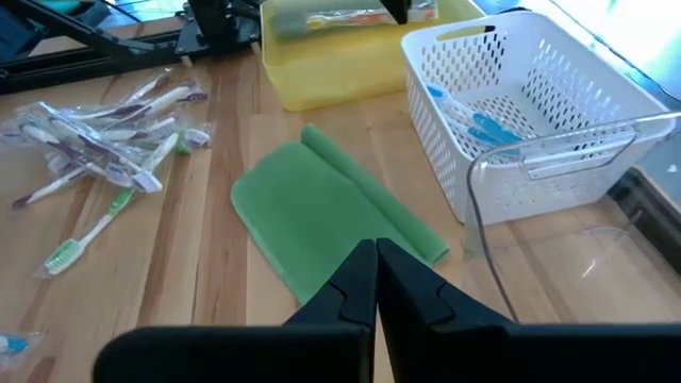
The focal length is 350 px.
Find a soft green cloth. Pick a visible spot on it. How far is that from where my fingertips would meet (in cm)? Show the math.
Where the fingertips would meet: pixel (380, 249), depth: about 10.9 cm
Soft green cloth: pixel (313, 205), depth: about 31.1 cm
Ahead = object depth - fingertip depth = 31.1 - 10.9 = 20.2 cm
Right of the fingertips: about -4.1 cm
Down from the fingertips: about -0.5 cm
Straight-line distance = sqrt(ahead^2 + right^2 + down^2) = sqrt(20.2^2 + (-4.1)^2 + (-0.5)^2) = 20.6 cm
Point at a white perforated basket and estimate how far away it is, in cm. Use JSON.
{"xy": [516, 69], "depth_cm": 37.5}
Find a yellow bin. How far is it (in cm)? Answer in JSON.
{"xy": [330, 68], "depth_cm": 37.7}
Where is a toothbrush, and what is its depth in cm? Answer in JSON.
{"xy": [69, 250], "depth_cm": 30.8}
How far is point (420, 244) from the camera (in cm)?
27.6
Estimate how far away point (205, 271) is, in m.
0.29
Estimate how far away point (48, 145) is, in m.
0.38
